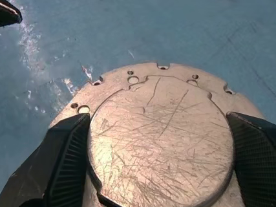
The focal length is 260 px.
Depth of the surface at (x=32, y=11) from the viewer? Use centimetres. Roughly 21.7 centimetres from the viewpoint.
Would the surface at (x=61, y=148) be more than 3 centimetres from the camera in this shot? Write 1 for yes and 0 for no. 1
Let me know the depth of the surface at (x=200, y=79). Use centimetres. Close to 12.4 centimetres.
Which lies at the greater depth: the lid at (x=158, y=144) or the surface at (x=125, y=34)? The more distant is the surface at (x=125, y=34).
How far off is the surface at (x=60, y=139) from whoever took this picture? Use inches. It's roughly 3.2 inches from the lens.
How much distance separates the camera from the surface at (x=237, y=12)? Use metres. Approximately 0.215 metres.
